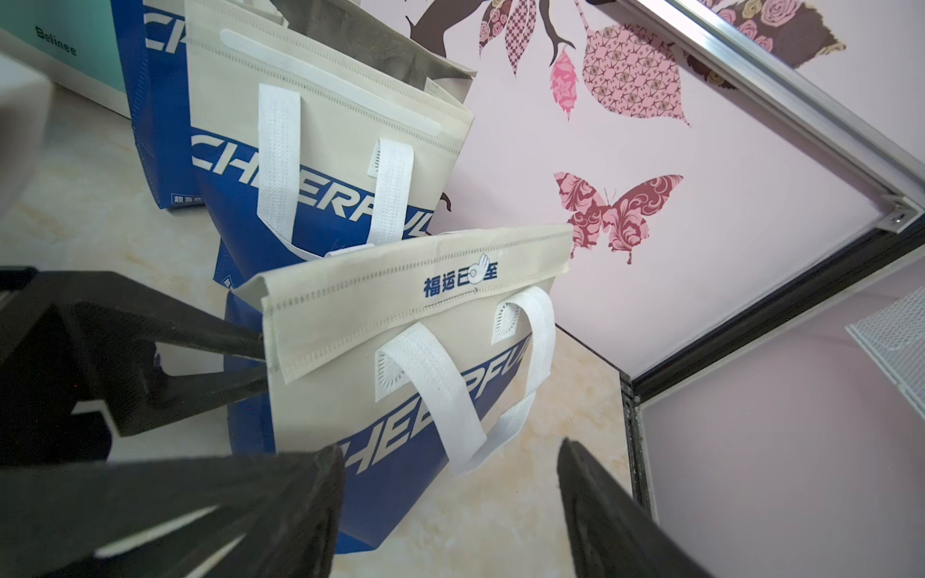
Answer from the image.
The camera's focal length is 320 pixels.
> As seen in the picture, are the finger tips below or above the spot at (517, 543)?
Above
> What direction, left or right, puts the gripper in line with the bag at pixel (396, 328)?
Left
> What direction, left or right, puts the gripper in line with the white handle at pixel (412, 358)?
Left
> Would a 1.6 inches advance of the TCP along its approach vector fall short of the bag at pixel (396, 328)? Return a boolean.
True
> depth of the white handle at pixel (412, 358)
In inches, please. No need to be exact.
~6 inches
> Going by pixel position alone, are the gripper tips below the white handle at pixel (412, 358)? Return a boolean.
True
